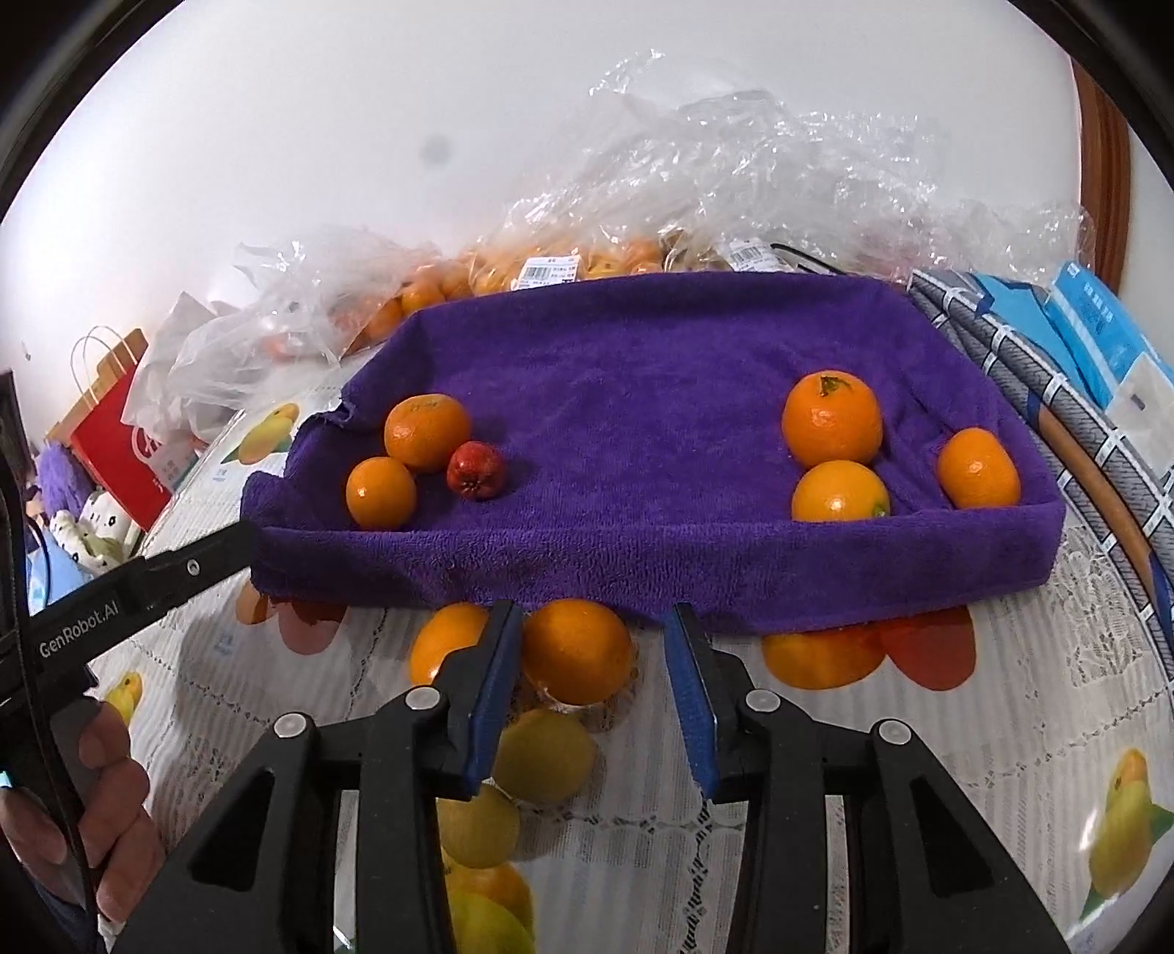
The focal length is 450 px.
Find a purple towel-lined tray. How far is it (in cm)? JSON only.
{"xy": [660, 573], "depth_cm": 12.4}
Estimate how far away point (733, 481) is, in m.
0.174
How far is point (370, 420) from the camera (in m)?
0.217
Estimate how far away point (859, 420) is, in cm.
14.6
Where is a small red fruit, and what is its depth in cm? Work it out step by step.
Position in the image: (475, 470)
Edge pixels: (450, 458), (503, 487)
Size in pixels = √((503 − 450)² + (487 − 458)²) = 60 px
Physical size ≈ 2.5 cm
Distance = focal length × physical size ÷ size in pixels = 450 × 2.5 ÷ 60 = 18.8 cm
